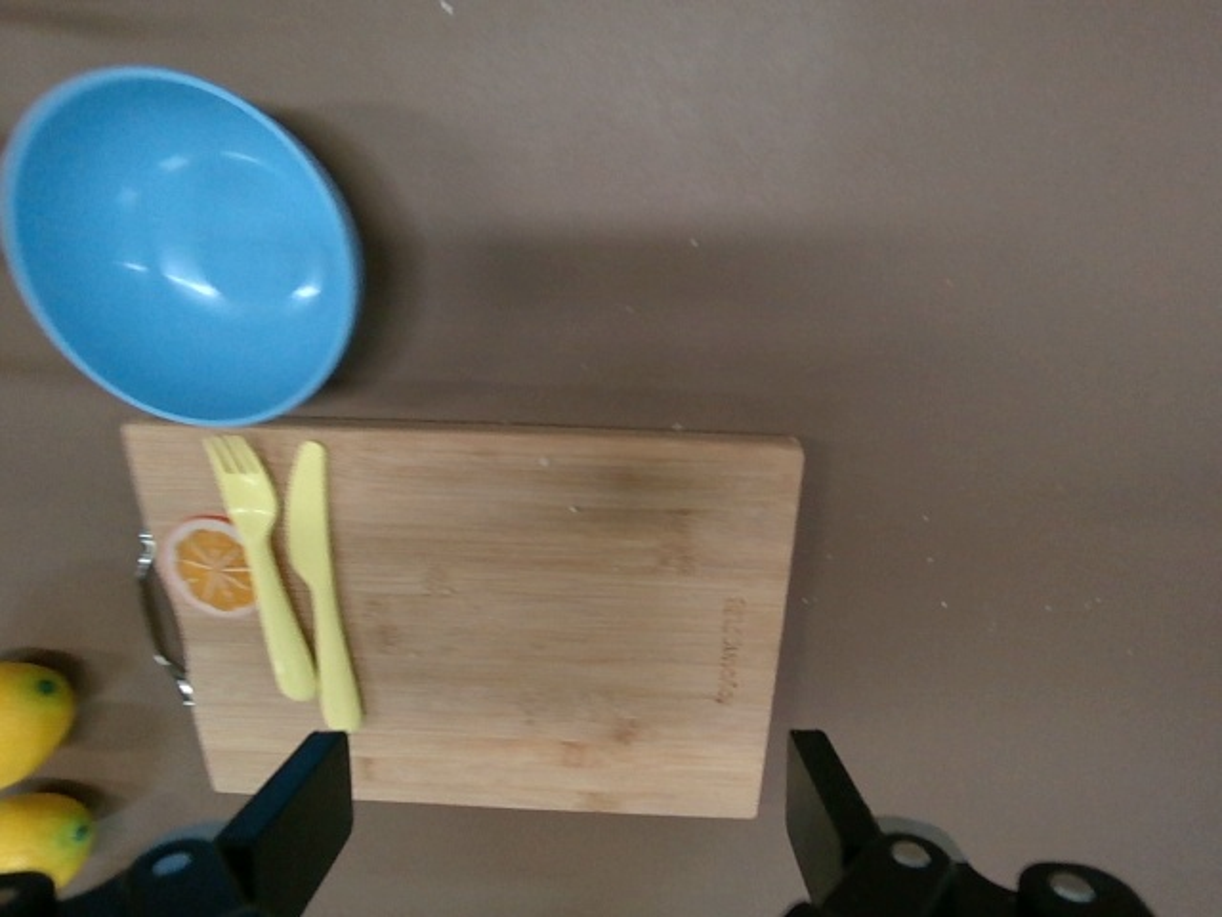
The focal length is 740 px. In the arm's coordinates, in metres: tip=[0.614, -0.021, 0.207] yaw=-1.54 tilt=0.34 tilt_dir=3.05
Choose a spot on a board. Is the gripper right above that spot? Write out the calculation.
Board: pixel (554, 612)
Where the gripper would land: (613, 411)
Error right in the picture: about -0.031 m
Error up in the picture: about -0.105 m
Picture right, in the arm's axes = (cos(yaw), sin(yaw)) = (cos(-1.54), sin(-1.54)) = (0.031, -1.000)
Picture up, in the arm's axes = (-sin(yaw), cos(yaw)) = (1.000, 0.031)
Move = error right * picture right + error up * picture up = -0.031 * (0.031, -1.000) + (-0.105) * (1.000, 0.031) = (-0.106, 0.028) m
New position = tip + move = (0.614, -0.021) + (-0.106, 0.028) = (0.508, 0.007) m
Distance to move = sqrt((-0.106)^2 + 0.028^2) = 0.110 m
Lined up (within 0.02 m)? 0.110 >= 0.02, so no
